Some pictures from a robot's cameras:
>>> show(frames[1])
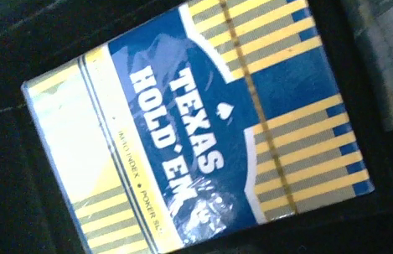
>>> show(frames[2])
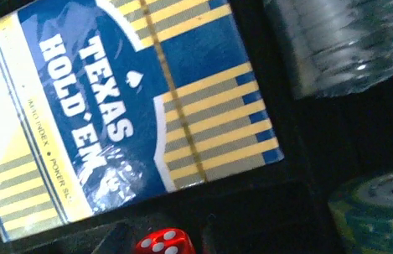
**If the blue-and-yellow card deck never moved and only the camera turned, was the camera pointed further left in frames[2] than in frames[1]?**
no

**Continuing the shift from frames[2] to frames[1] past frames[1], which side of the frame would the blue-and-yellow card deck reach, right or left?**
right

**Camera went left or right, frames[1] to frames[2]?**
right

